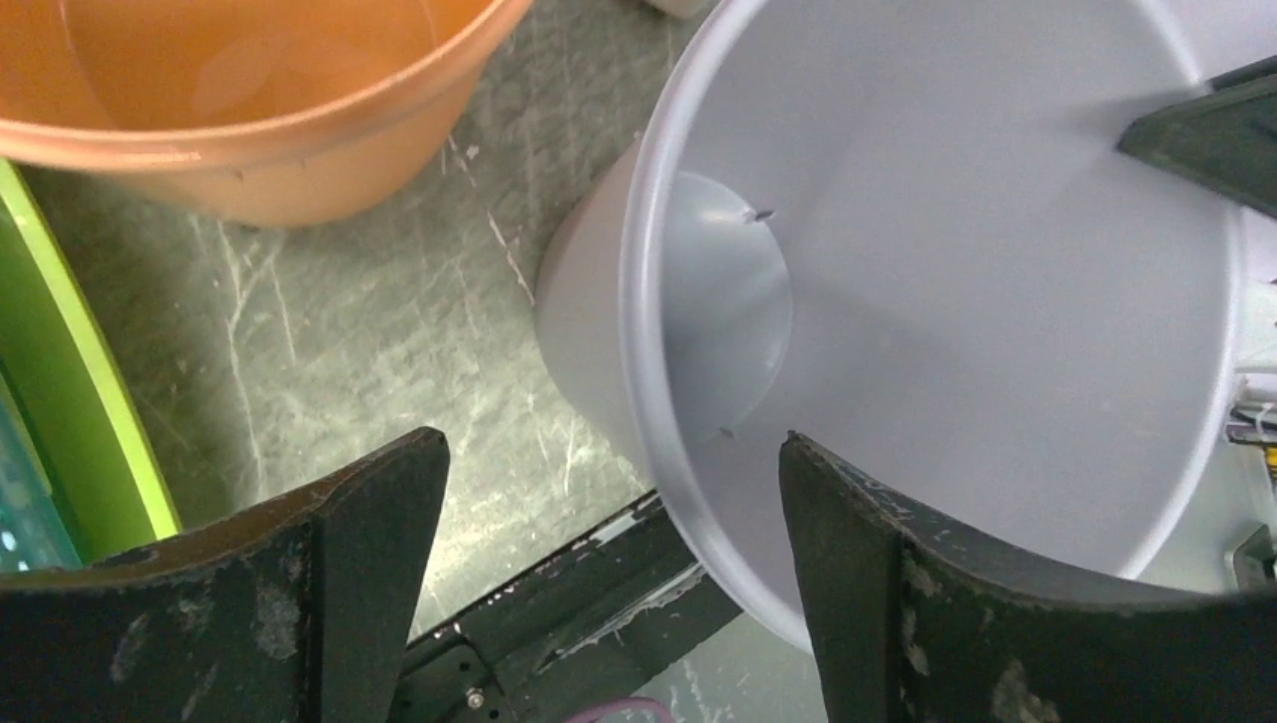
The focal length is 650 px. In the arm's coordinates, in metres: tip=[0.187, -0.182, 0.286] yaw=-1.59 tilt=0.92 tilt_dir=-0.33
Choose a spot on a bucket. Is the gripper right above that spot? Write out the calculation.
Bucket: pixel (875, 264)
Where the gripper would land: (461, 381)
Offset right in the picture ≈ 0.214 m
Offset up in the picture ≈ 0.071 m
Picture right, in the arm's axes = (cos(yaw), sin(yaw)) = (cos(-1.59), sin(-1.59)) = (-0.019, -1.000)
Picture up, in the arm's axes = (-sin(yaw), cos(yaw)) = (1.000, -0.019)
Move = offset right * picture right + offset up * picture up = 0.214 * (-0.019, -1.000) + 0.071 * (1.000, -0.019) = (0.067, -0.215) m
Goal = tip + move = (0.187, -0.182) + (0.067, -0.215) = (0.254, -0.397) m
Length of the move = sqrt(0.067^2 + (-0.215)^2) = 0.225 m
Lined up (within 0.02 m)? 0.225 >= 0.02, so no
